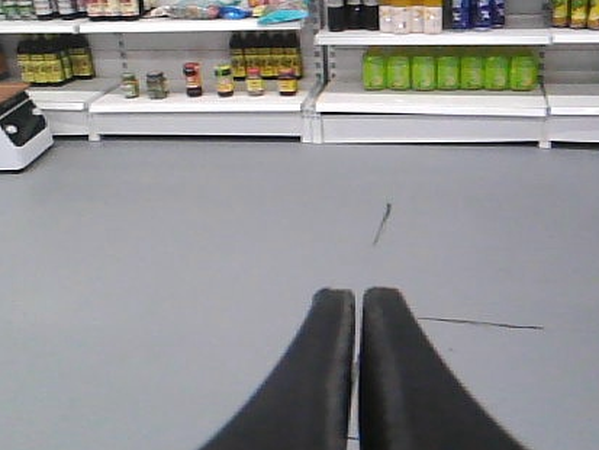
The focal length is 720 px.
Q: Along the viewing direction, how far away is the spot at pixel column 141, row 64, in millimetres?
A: 3196
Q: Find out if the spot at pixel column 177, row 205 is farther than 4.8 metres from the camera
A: no
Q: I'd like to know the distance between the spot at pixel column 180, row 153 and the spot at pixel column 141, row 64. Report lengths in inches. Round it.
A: 24
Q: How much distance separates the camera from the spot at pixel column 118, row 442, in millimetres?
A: 1448
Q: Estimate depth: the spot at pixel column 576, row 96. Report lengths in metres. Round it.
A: 2.73
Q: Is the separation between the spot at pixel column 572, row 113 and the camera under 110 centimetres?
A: no
